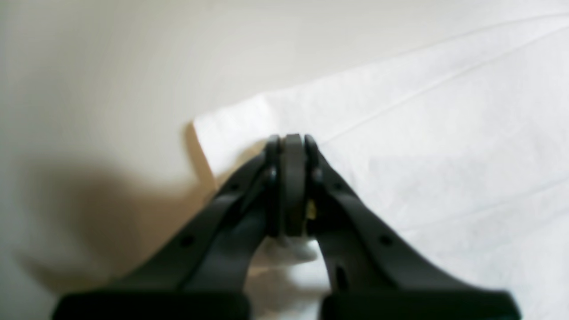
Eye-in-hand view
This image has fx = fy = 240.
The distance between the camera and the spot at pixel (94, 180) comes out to 15 centimeters.
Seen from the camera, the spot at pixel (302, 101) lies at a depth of 13 centimeters.
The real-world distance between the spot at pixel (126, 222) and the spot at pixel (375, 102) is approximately 17 centimeters.
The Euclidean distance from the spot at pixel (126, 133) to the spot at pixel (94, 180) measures 4 centimeters.
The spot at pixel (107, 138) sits 14 centimeters from the camera.
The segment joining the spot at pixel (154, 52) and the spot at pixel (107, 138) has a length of 6 centimeters.
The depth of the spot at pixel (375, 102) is 13 centimeters.
